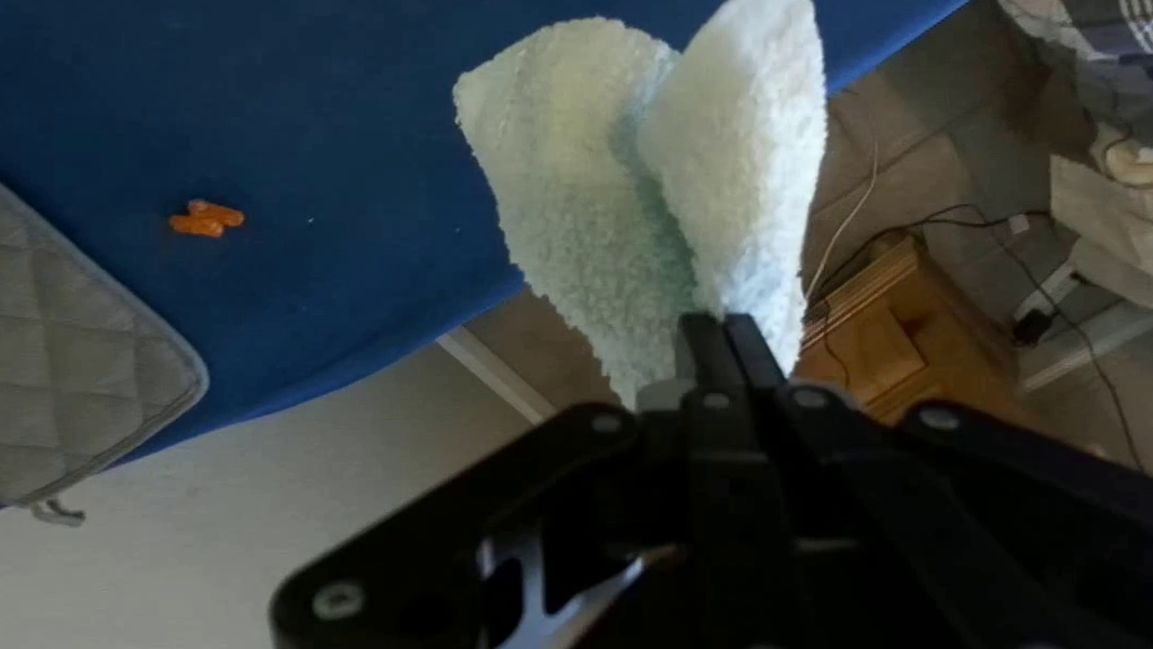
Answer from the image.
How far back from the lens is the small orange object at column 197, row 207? It's 46.5 centimetres away.
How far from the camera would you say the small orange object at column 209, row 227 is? I'd say 46.8 centimetres.
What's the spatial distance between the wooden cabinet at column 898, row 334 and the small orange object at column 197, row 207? Somewhere around 132.1 centimetres.
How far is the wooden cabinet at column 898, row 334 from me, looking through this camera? Maybe 148.5 centimetres.
